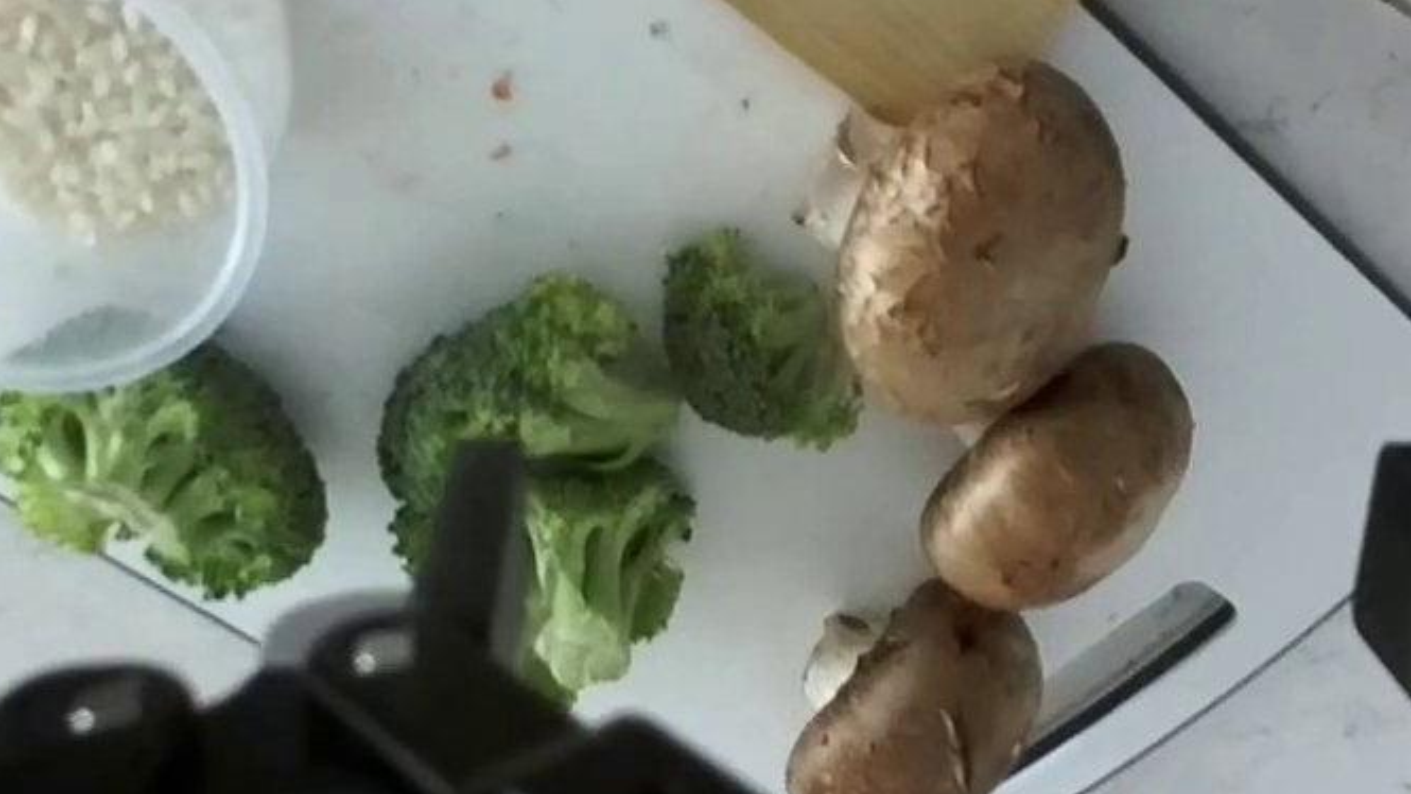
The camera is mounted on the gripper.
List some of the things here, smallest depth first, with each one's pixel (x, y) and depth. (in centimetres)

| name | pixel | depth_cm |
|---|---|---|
| brown mushroom | [981, 236] | 22.9 |
| green broccoli floret | [563, 370] | 25.7 |
| brown mushroom | [1072, 480] | 26.1 |
| green broccoli floret | [752, 344] | 26.7 |
| green broccoli floret | [607, 582] | 28.3 |

